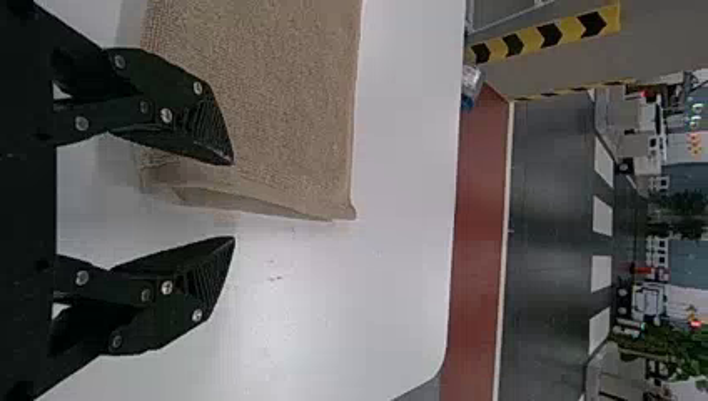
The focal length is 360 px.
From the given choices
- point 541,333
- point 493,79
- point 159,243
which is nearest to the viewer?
point 159,243

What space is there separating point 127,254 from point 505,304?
3172 millimetres

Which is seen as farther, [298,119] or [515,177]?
[515,177]

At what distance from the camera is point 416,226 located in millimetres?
412

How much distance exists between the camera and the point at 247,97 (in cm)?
24.6

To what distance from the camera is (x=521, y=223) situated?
3220 millimetres

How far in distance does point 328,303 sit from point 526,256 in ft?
11.273

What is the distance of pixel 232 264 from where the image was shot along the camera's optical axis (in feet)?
0.799

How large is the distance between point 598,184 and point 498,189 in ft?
14.131

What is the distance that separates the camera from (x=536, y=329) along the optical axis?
11.722ft

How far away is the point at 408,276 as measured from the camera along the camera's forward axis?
39.9cm

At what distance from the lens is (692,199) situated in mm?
10653

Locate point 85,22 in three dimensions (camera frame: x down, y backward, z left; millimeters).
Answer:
(-91, -185, 141)

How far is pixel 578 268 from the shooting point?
193.77 inches

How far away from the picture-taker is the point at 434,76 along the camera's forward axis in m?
0.437

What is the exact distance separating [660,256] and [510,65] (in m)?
12.711

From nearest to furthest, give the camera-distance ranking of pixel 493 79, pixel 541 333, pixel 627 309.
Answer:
pixel 493 79, pixel 541 333, pixel 627 309

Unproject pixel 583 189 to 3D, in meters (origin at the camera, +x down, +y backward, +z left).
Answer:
(-0.133, -5.127, -3.192)

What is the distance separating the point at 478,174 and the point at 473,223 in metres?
0.346

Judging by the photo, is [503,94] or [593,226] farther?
[593,226]

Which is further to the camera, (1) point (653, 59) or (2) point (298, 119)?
(1) point (653, 59)

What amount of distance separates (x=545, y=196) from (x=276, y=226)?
3973 millimetres

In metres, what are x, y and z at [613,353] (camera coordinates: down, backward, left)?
(2.854, -6.637, -4.700)
